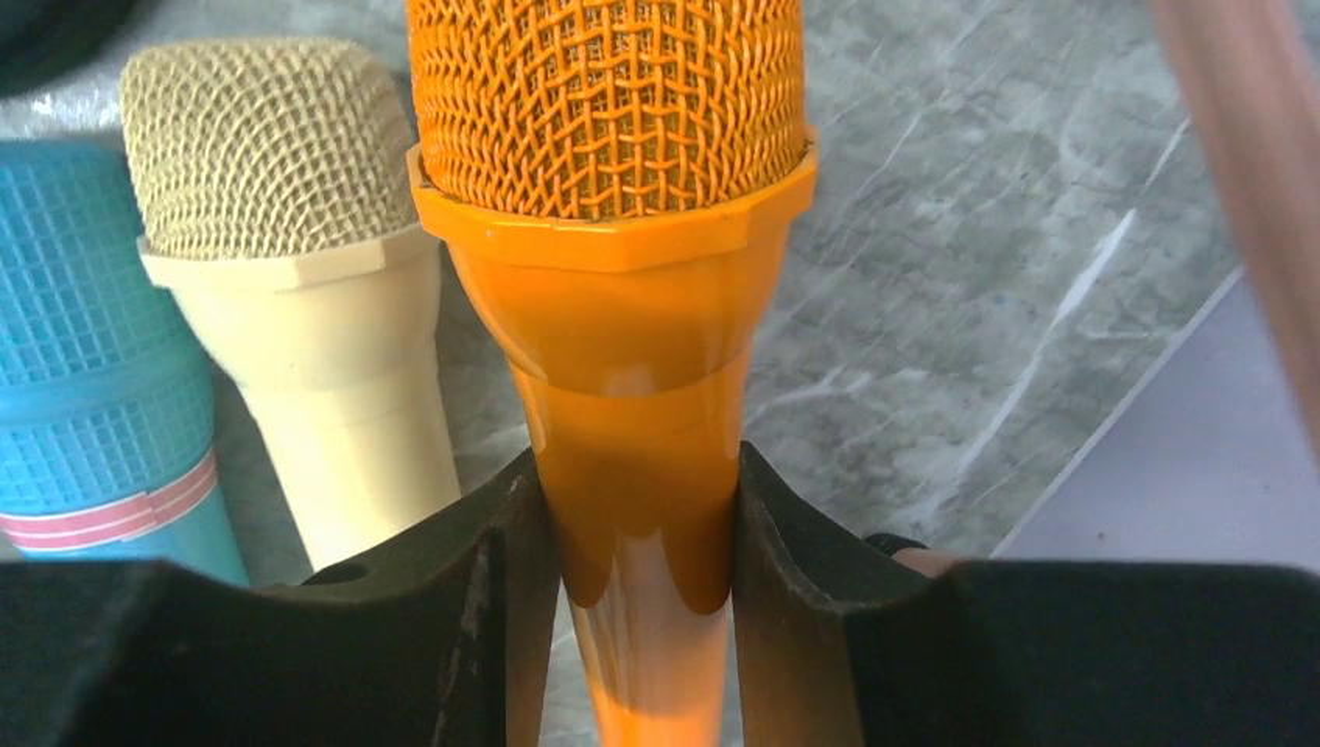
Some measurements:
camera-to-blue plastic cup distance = 11.6 cm.
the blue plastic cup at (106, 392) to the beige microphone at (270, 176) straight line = 5.3 cm.
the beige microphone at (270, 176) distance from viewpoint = 10.0 cm.
